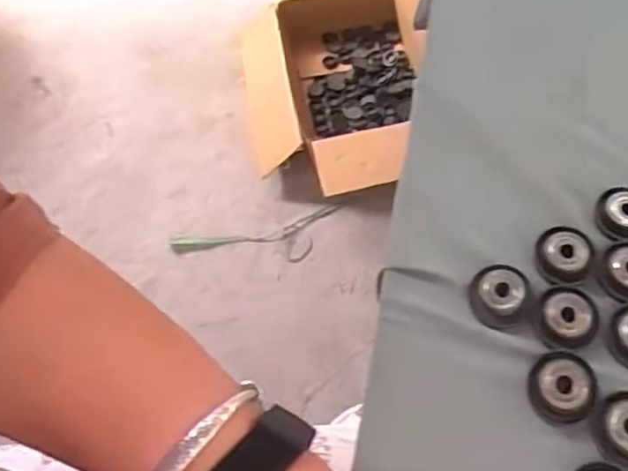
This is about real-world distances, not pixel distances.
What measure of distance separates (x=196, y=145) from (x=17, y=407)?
107.0cm

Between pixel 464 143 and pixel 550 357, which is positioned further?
pixel 464 143

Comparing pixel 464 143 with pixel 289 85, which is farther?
pixel 289 85

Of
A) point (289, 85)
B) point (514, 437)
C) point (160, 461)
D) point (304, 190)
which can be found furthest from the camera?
point (289, 85)

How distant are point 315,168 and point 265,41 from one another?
41.5cm

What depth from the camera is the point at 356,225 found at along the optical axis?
1086 millimetres

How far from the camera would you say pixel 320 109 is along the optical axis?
1.243m

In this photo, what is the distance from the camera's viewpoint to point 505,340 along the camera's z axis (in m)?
0.293

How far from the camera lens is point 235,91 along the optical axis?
1.325 m

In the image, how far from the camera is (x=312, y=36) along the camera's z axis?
4.264ft

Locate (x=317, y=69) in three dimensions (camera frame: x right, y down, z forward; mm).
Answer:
(13, -353, 1302)

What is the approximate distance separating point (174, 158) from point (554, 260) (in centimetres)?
106.6

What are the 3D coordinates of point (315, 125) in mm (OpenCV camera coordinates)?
(8, -222, 1245)

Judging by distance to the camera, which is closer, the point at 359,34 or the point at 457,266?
the point at 457,266

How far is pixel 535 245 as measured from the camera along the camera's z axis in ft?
1.014

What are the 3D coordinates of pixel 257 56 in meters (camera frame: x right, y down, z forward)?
(-0.112, -0.381, 1.324)

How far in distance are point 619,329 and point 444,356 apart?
0.086m

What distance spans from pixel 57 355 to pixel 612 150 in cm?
28.7

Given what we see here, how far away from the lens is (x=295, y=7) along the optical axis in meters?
1.272

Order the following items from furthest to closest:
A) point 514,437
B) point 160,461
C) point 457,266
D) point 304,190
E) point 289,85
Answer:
point 289,85, point 304,190, point 457,266, point 514,437, point 160,461

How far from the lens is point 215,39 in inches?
55.07

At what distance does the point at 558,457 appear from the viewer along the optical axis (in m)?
0.266

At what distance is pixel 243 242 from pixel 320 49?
0.453 metres
